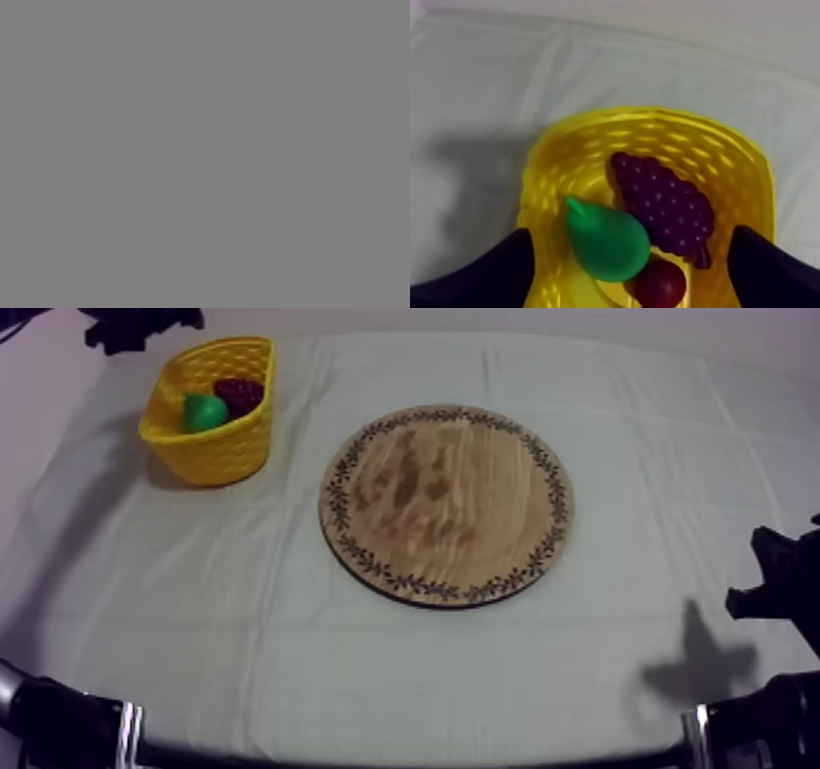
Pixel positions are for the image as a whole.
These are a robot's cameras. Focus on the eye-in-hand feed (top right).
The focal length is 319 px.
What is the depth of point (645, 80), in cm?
38.5
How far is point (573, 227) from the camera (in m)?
0.27
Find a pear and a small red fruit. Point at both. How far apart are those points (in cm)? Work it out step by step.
Pear: pixel (606, 240), depth ≈ 26.3 cm
Small red fruit: pixel (659, 282), depth ≈ 25.9 cm
Gap in the image plane ≈ 5.9 cm
Depth gap = 26.3 − 25.9 = 0.4 cm
Total distance = √(gap in the image plane² + depth gap²) = √(5.9² + 0.4²) = 5.9 cm
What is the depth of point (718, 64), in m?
0.40
